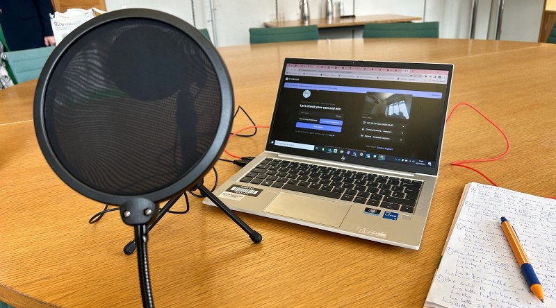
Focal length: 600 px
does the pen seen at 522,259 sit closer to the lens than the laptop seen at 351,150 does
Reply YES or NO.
YES.

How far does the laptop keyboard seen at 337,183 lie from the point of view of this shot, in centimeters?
84.7 centimeters.

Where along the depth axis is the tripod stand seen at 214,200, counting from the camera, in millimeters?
776 millimeters.

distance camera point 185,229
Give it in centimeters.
78.6 centimeters.

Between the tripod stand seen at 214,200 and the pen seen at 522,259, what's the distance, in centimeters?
37.5 centimeters.

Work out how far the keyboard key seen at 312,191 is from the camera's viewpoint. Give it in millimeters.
832 millimeters.

